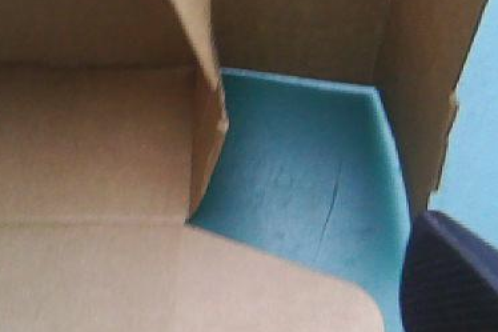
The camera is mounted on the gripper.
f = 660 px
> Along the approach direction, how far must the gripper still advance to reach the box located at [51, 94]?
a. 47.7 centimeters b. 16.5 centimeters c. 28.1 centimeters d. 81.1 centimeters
c
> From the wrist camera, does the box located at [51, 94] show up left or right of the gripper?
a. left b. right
a
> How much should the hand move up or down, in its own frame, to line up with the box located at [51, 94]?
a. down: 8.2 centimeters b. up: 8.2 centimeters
a
